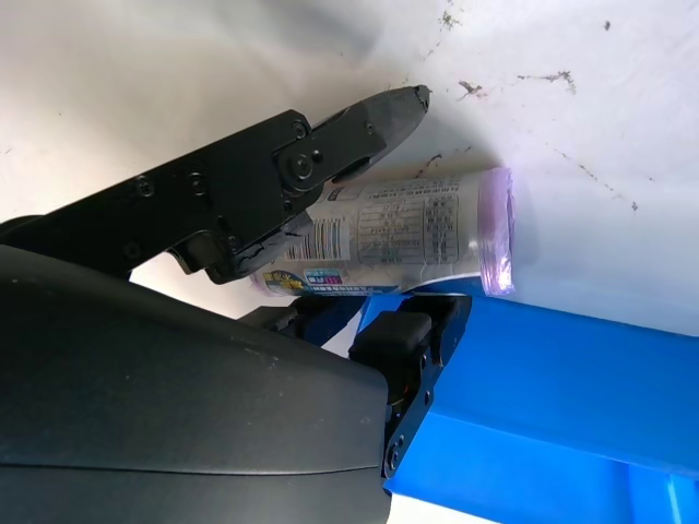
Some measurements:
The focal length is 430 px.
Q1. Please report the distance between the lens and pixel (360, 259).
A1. Close to 16.4 centimeters.

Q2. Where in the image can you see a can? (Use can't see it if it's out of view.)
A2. (426, 229)

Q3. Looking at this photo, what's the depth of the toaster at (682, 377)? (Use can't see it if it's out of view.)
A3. can't see it

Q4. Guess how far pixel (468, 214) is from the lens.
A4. It's roughly 14.8 centimeters from the lens.

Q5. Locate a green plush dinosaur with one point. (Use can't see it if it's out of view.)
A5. can't see it

